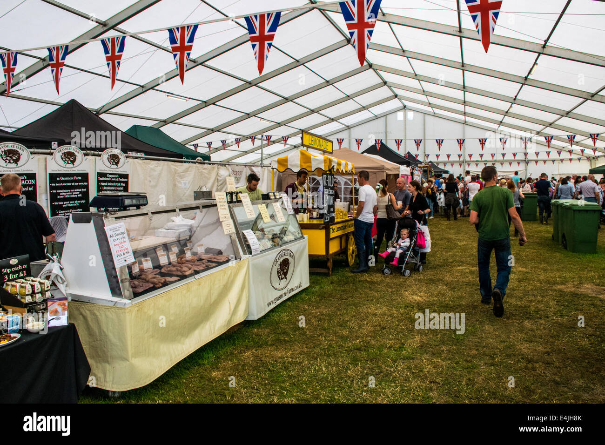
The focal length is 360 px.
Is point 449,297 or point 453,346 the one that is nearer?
point 453,346

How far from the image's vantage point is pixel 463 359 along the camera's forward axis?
11.6 ft

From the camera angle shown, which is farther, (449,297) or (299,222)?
(299,222)

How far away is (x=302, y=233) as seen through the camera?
19.8 ft

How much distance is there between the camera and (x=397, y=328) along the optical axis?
170 inches

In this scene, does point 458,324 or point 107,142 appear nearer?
point 458,324

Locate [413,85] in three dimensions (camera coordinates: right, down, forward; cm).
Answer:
(640, -788, 2103)

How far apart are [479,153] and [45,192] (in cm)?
2979

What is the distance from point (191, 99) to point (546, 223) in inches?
586

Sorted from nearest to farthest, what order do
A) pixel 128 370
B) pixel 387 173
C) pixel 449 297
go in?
pixel 128 370 → pixel 449 297 → pixel 387 173

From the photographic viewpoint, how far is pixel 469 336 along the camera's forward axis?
4.07 meters

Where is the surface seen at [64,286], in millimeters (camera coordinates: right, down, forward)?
(-1838, 494, 2814)

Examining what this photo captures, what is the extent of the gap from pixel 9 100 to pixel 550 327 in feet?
46.3

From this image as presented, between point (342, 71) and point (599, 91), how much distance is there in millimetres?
10293

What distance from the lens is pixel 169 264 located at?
3.64 m

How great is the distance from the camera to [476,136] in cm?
2861

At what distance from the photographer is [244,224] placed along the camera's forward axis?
15.3ft

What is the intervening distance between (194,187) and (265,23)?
5098 millimetres

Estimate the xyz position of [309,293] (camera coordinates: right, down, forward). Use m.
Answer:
(0.11, 1.10, 5.68)

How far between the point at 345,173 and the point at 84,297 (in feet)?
23.2

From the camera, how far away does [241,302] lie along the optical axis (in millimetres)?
4230

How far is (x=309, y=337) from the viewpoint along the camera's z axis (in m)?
4.08

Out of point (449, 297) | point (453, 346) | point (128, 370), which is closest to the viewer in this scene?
point (128, 370)
